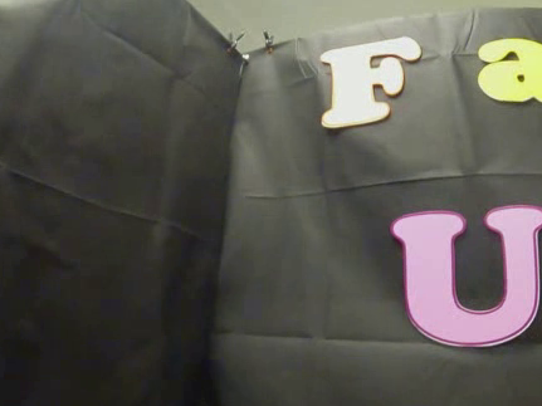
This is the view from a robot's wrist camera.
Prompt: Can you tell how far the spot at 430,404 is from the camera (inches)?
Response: 23.7 in

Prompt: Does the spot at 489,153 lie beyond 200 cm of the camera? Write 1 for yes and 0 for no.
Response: 0

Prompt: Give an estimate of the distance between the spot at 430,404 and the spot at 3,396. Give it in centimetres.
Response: 70.0 cm

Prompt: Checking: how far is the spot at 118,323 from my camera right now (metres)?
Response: 0.572 m

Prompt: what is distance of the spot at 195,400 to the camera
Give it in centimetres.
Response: 71.6 cm

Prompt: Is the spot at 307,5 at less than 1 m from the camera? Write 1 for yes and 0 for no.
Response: 0

